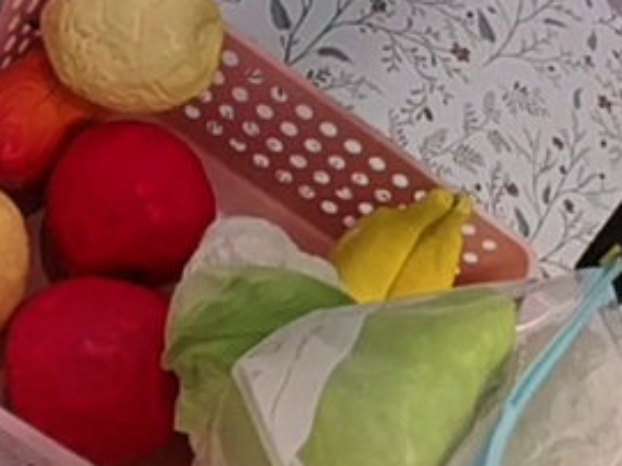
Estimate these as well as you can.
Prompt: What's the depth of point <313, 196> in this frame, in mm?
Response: 420 mm

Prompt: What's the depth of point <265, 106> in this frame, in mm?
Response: 386 mm

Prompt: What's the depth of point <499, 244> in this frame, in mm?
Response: 399 mm

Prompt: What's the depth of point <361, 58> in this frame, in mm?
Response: 520 mm

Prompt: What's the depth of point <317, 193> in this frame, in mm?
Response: 417 mm

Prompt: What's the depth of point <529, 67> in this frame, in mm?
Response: 610 mm

